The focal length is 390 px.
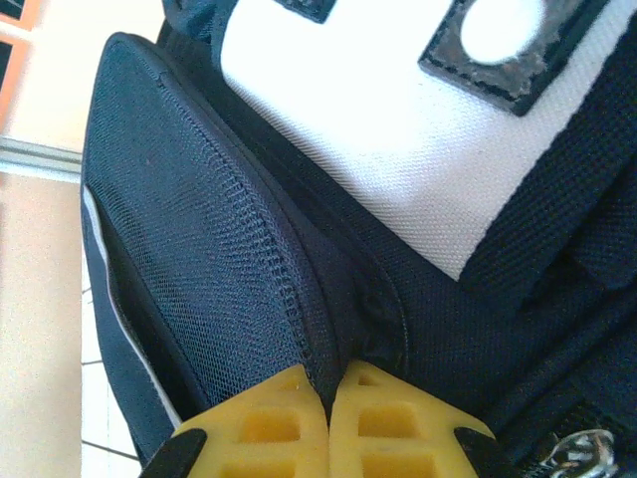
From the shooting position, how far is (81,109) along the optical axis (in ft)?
1.719

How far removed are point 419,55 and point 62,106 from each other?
0.577 m

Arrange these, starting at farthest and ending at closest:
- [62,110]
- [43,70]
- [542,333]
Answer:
[62,110]
[43,70]
[542,333]

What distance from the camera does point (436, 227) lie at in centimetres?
8.7

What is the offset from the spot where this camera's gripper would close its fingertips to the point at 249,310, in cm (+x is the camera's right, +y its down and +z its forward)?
(-2.1, -1.6, 1.4)

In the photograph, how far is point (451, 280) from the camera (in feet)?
0.289

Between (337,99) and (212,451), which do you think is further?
(337,99)

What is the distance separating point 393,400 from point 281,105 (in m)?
0.085

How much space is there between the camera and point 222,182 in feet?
0.357

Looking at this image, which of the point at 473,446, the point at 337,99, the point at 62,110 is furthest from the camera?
the point at 62,110

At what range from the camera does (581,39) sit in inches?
2.63

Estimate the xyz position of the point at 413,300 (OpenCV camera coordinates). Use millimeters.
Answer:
(22, 13, 92)

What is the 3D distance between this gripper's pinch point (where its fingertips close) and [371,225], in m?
0.041

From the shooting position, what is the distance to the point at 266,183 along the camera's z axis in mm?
97

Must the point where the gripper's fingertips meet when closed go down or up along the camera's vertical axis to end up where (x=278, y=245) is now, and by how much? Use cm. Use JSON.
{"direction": "up", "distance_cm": 3.4}

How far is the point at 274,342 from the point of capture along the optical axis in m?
0.100

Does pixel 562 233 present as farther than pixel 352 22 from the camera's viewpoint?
No

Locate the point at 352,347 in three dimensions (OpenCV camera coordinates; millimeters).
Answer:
(7, 22, 84)

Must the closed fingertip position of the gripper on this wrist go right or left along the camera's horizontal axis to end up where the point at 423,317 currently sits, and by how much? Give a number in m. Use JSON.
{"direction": "right", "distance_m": 0.022}

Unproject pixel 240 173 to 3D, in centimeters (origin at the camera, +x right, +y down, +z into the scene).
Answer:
(-2.0, -1.8, 10.0)

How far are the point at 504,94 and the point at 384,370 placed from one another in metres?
0.063

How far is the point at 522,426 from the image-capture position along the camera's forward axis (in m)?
0.081

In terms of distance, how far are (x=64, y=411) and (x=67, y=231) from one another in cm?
27.0

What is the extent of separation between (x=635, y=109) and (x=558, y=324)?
40mm

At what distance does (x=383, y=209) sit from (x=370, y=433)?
0.164 ft

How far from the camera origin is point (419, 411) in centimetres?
6.8
